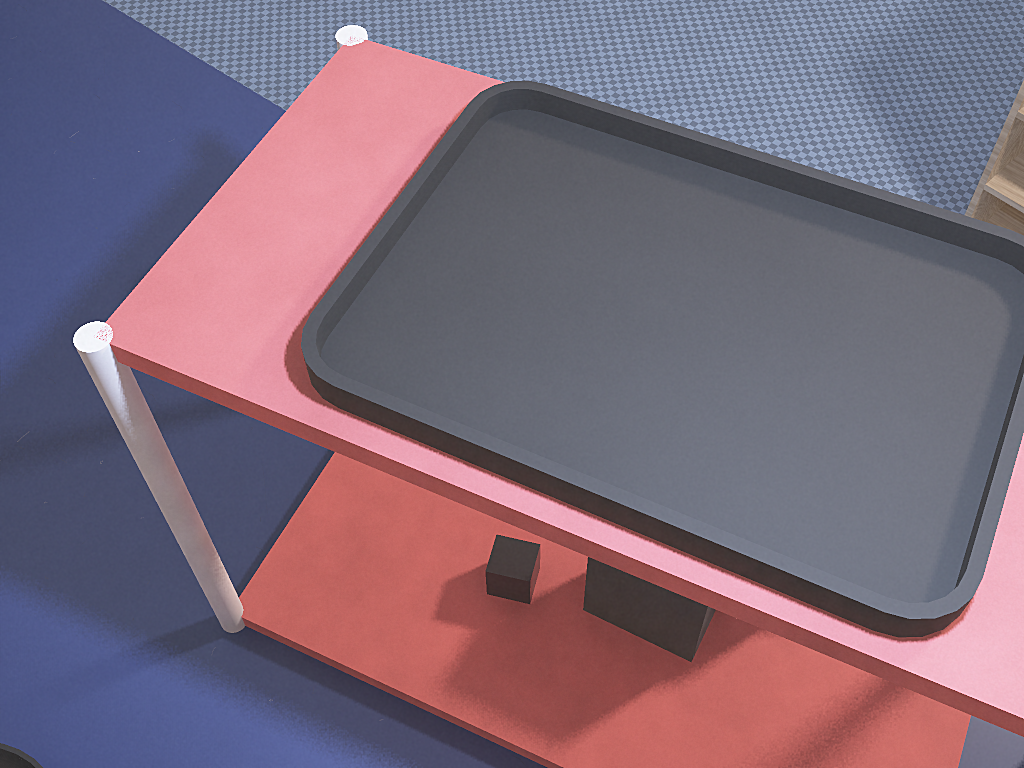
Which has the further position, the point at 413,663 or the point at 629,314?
the point at 413,663

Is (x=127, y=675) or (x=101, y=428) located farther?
(x=101, y=428)

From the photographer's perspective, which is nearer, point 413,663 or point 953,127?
point 413,663

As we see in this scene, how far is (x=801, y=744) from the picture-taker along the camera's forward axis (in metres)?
0.70

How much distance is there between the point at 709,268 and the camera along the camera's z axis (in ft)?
1.76

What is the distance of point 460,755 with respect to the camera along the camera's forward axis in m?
0.72

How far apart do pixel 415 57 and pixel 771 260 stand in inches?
8.97

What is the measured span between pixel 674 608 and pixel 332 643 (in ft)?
0.72

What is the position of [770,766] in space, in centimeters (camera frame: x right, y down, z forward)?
(15.4, 22.9, 69.7)

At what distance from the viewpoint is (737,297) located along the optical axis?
52.6 centimetres

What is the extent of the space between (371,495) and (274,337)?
0.30 metres

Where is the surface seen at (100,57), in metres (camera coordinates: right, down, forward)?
(-0.389, -0.309, 1.104)

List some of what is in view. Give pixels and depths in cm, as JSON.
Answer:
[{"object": "block", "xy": [513, 569], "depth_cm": 73.7}]

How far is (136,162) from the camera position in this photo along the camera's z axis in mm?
1021

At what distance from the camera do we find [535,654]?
0.74m

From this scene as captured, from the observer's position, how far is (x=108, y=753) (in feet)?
2.36

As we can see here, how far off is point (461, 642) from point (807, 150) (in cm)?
176.9

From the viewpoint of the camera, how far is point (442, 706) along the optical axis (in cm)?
72.0
